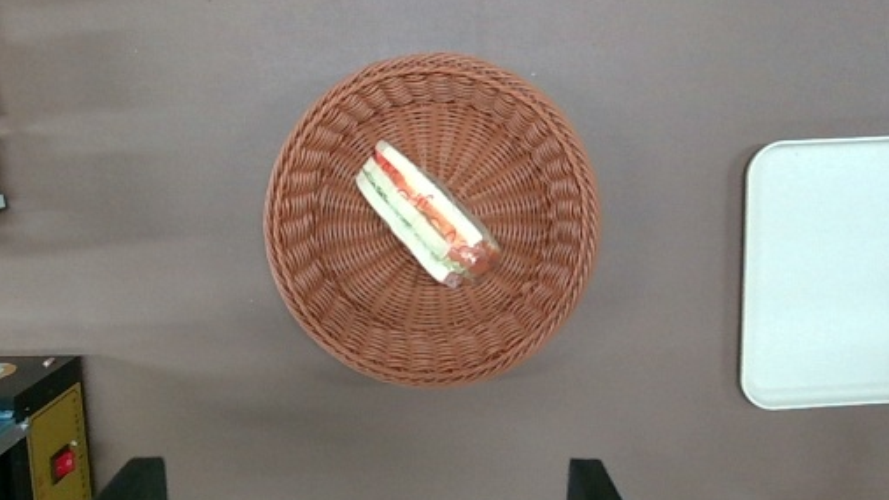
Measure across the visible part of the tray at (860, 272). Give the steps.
True span: about 25.1 cm
Edge pixels: (860, 139), (860, 402)
Span in the image = 402 - 139 = 263 px
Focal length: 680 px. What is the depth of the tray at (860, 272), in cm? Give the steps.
Distance from the camera = focal length * true span / span in the image = 680 * 25.1 / 263 = 64.9 cm
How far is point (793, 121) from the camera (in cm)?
61.3
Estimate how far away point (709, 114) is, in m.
0.612
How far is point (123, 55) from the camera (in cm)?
59.3
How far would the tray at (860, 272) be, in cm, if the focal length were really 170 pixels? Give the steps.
Distance from the camera = focal length * true span / span in the image = 170 * 25.1 / 263 = 16.2 cm
